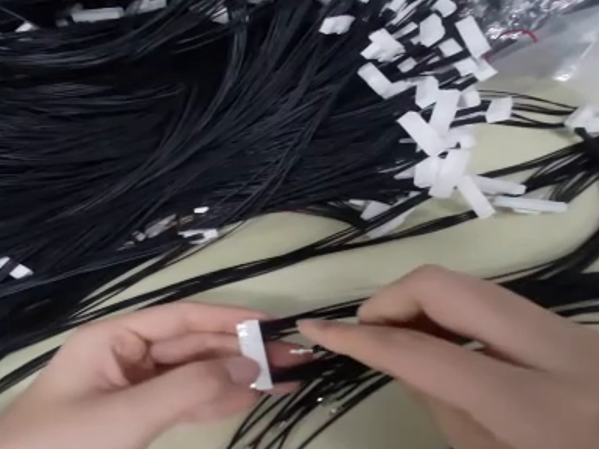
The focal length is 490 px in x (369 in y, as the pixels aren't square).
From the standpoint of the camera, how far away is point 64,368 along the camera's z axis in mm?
158

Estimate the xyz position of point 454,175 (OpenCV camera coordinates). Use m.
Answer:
(0.075, -0.032, 0.264)

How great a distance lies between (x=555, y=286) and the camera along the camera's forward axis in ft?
0.764

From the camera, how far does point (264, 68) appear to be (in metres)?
0.284

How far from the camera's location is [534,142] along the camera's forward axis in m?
0.339

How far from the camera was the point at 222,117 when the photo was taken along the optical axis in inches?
10.94

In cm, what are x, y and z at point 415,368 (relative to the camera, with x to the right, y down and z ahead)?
(3.0, 5.1, 13.8)

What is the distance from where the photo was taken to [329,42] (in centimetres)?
29.0

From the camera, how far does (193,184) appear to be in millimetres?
277

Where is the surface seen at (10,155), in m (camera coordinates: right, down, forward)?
(-0.150, -0.048, 0.231)

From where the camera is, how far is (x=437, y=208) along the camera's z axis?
302 mm

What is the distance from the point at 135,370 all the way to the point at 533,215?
8.79 inches

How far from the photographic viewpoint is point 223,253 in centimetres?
27.7
